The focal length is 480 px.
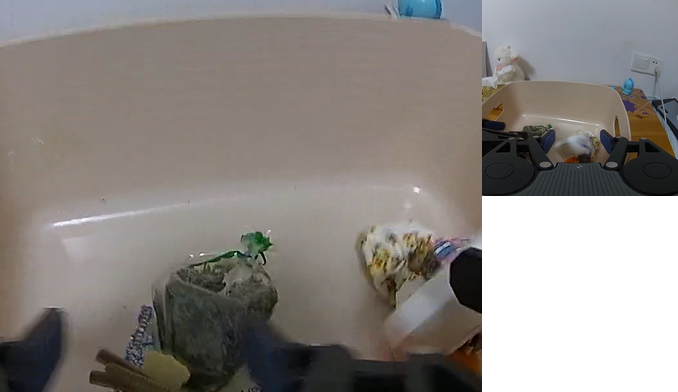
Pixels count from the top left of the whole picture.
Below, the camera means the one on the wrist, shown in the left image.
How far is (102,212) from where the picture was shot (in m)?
0.271

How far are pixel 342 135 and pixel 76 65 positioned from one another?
6.04 inches

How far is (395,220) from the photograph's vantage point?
0.292 meters

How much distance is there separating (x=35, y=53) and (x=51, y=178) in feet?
0.248

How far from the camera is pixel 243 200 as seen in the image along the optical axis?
28.9 centimetres

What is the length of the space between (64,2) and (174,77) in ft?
0.877

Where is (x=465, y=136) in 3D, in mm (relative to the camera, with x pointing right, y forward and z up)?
(137, 270, 35)

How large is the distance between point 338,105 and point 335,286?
0.099 meters

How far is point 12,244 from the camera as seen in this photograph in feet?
0.793

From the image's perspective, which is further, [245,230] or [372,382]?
[245,230]

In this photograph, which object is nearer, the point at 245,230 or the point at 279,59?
the point at 279,59

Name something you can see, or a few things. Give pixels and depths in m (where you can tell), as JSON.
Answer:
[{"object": "beige bin", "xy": [90, 118], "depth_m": 0.233}, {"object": "green packet", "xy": [216, 313]}]

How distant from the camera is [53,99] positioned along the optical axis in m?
0.219

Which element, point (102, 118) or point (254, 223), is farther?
point (254, 223)

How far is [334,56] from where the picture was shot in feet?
0.792

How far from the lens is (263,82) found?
0.244 meters

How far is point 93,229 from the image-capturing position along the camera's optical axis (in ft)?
0.876

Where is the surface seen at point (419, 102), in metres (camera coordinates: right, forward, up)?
(0.107, 0.270, 0.054)
